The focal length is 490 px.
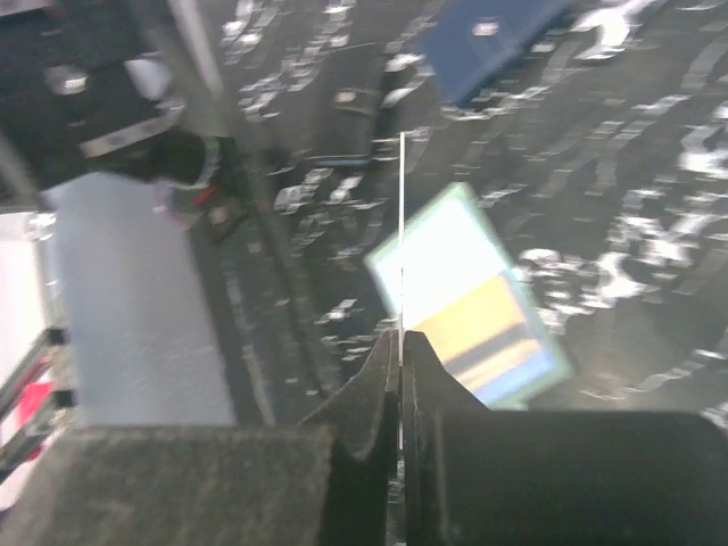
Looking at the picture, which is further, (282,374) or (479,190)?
(282,374)

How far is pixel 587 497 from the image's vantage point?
0.096 feet

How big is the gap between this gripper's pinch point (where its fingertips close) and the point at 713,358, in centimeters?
20.6

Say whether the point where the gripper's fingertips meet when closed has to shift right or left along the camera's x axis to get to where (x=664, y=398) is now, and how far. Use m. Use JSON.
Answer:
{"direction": "right", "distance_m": 0.158}

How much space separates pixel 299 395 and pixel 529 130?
12.07 inches

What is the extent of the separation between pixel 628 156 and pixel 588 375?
0.138 m

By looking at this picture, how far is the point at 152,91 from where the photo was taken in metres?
0.321

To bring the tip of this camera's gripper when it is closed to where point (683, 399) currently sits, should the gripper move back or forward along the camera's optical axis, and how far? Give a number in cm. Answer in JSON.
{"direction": "forward", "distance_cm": 10.9}

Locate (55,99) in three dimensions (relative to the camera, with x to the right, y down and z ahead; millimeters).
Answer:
(-173, -98, 295)

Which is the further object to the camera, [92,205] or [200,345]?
[92,205]

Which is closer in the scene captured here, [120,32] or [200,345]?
[120,32]

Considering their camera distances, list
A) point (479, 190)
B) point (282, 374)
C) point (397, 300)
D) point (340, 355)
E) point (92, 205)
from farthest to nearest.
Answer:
1. point (92, 205)
2. point (282, 374)
3. point (340, 355)
4. point (397, 300)
5. point (479, 190)

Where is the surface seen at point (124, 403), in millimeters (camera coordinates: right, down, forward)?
(-323, 177, 697)

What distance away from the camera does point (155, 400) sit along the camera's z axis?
2.105 ft

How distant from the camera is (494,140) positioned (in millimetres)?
353

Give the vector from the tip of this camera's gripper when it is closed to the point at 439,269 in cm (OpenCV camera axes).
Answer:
(4.5, -2.4, 22.0)

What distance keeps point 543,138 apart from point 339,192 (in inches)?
7.62

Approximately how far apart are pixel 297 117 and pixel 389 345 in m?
0.424

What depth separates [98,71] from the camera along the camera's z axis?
0.994ft

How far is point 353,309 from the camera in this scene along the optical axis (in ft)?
1.413

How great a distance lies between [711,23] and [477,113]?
154 mm

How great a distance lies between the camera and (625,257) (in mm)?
285

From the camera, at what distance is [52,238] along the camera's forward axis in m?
0.942

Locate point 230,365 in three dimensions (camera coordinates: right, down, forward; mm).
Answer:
(-141, 99, 541)

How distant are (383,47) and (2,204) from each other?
0.309m

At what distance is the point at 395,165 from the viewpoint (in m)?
0.414

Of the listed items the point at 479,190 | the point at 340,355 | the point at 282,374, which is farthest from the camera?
the point at 282,374
